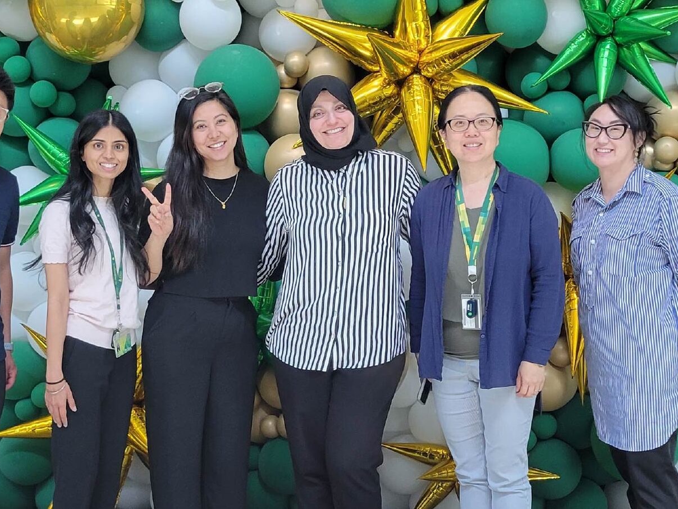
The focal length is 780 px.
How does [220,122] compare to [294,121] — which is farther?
[294,121]

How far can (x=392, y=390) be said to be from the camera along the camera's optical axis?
7.14ft

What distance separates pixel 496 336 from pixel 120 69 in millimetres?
1768

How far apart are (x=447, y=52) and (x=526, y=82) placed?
391 millimetres

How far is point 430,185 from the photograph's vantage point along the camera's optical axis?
2124 millimetres

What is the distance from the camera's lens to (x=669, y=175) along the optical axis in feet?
8.77

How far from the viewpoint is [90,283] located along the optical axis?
2.12 m

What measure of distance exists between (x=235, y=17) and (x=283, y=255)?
0.93 m

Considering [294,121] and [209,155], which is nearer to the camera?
[209,155]

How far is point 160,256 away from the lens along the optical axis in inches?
85.1

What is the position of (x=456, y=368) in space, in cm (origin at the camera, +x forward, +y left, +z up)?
(206, -31, -30)

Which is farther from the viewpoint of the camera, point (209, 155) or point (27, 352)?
point (27, 352)

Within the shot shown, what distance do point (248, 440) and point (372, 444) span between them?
405 mm

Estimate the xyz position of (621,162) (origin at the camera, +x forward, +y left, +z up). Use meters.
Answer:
(2.15, -0.76, 0.25)

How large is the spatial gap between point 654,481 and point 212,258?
4.44ft

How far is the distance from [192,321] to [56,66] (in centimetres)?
123

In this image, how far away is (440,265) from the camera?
203 cm

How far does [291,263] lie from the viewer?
2172 mm

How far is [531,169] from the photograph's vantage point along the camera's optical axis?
2.57 meters

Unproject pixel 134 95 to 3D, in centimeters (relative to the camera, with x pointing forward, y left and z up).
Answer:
(271, 72, 56)

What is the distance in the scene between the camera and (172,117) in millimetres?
2712
